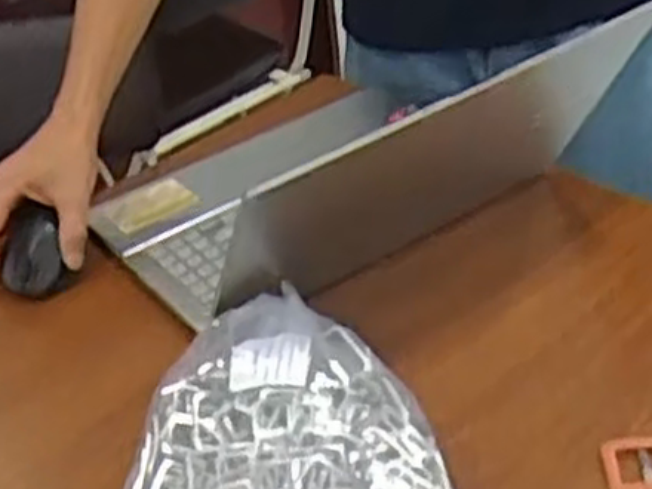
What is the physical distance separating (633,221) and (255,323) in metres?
0.354

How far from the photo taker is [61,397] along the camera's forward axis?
795mm

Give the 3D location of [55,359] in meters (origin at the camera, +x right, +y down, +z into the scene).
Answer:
(-0.207, 0.088, 0.829)

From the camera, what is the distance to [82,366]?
82.1cm

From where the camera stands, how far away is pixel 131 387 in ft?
2.598

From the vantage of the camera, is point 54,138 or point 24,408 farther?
point 54,138

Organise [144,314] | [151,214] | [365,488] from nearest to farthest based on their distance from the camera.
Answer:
[365,488] < [144,314] < [151,214]

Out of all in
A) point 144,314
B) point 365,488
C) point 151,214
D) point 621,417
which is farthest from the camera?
point 151,214

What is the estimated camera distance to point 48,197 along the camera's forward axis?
890 mm

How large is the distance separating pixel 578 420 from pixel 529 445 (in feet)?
0.128

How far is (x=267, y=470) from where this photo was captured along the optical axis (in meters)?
0.656

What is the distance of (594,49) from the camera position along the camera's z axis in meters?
0.782

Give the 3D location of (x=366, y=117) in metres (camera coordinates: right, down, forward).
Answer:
(0.040, -0.123, 1.078)

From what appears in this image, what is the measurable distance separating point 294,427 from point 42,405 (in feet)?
0.721

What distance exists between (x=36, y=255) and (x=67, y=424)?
6.97 inches

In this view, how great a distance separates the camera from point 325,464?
2.147ft

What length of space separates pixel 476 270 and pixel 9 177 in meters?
0.381

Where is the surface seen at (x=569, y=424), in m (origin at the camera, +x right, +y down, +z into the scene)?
(0.162, 0.120, 0.729)

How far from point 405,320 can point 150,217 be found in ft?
0.875

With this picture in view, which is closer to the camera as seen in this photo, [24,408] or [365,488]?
[365,488]

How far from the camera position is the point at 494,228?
90.6 centimetres

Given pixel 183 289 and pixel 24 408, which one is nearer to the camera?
pixel 24 408

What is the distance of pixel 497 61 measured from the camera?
107.4 centimetres
